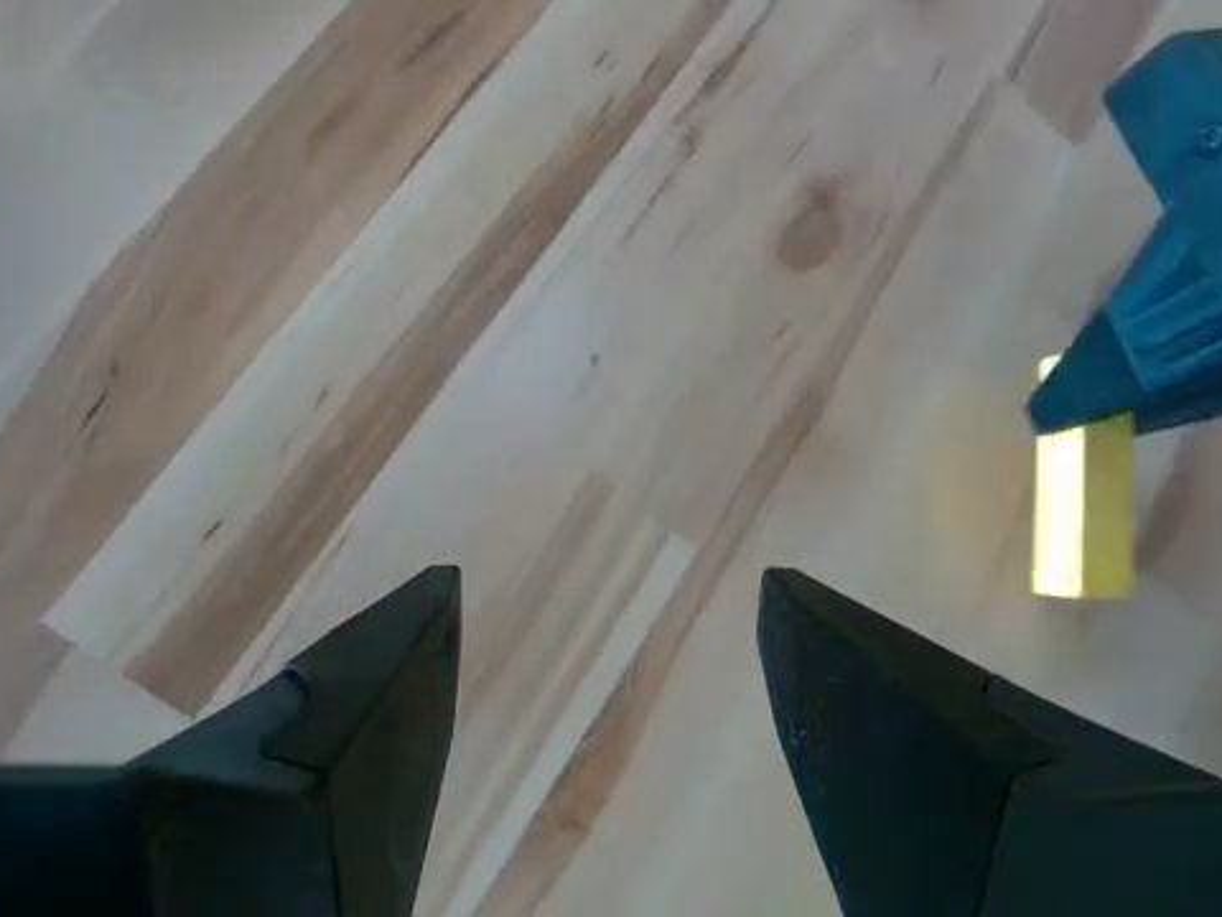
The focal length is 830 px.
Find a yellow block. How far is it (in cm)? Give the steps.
Pixel: (1083, 457)
Opposite edges: (1083, 429), (1083, 597)
Size in pixels = 597 - 429 = 168 px
Real size ~ 5.1 cm
Depth = focal length * real size / size in pixels = 830 * 5.1 / 168 = 25.2 cm
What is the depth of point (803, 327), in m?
0.265
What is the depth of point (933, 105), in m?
0.288
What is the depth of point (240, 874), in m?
0.044
